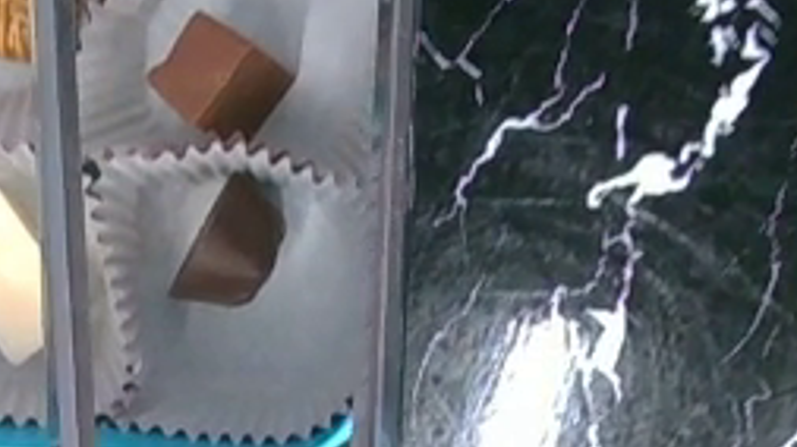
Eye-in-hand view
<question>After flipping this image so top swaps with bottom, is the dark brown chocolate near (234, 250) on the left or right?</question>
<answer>left</answer>
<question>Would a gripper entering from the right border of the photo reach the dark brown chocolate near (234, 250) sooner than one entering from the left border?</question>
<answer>no</answer>
